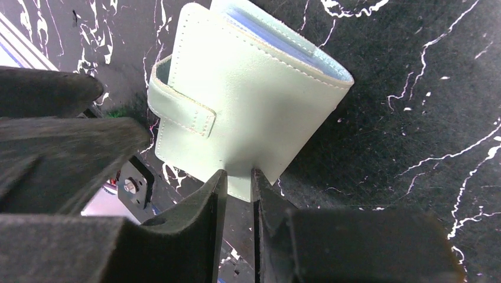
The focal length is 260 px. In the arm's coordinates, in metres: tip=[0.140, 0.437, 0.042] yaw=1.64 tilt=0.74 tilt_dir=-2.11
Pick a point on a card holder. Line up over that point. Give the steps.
Card holder: pixel (244, 98)
Spot straight below the gripper: (237, 174)
Gap right in the image ≈ 0.011 m
Gap up in the image ≈ 0.049 m
Image right, in the arm's axes = (cos(yaw), sin(yaw)) = (cos(1.64), sin(1.64)) = (-0.069, 0.998)
Image up, in the arm's axes = (-sin(yaw), cos(yaw)) = (-0.998, -0.069)
Move = gap right * image right + gap up * image up = 0.011 * (-0.069, 0.998) + 0.049 * (-0.998, -0.069) = (-0.050, 0.008) m
Target = tip + move = (0.140, 0.437) + (-0.050, 0.008) = (0.090, 0.445) m
Distance to move = sqrt((-0.050)^2 + 0.008^2) = 0.051 m
Lined up to begin with (within 0.02 m)? 0.051 >= 0.02, so no
